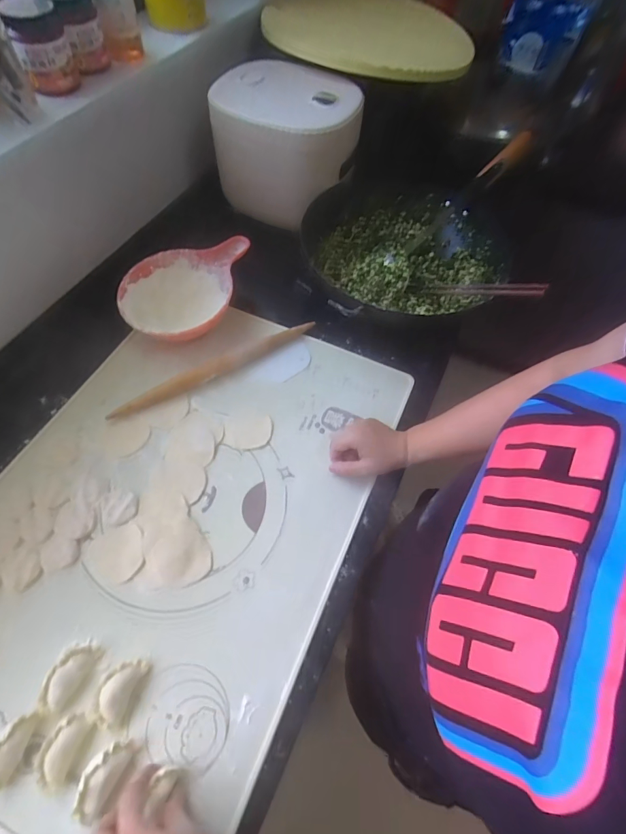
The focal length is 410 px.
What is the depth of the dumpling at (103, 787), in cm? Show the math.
Edge pixels: (129, 740), (81, 824)
Real size ~ 8.9 cm
Size in the image = sqrt((129 - 81)**2 + (824 - 740)**2) = 97 px
Depth = focal length * real size / size in the image = 410 * 8.9 / 97 = 37.6 cm
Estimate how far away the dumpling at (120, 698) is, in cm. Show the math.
Edge pixels: (137, 659), (106, 728)
Real size ~ 7.6 cm
Size in the image = sqrt((137 - 106)**2 + (728 - 659)**2) = 76 px
Depth = focal length * real size / size in the image = 410 * 7.6 / 76 = 41.0 cm
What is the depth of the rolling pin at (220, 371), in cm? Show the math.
Edge pixels: (106, 417), (313, 327)
Real size ~ 33.5 cm
Size in the image = sqrt((313 - 106)**2 + (417 - 327)**2) = 226 px
Depth = focal length * real size / size in the image = 410 * 33.5 / 226 = 60.8 cm
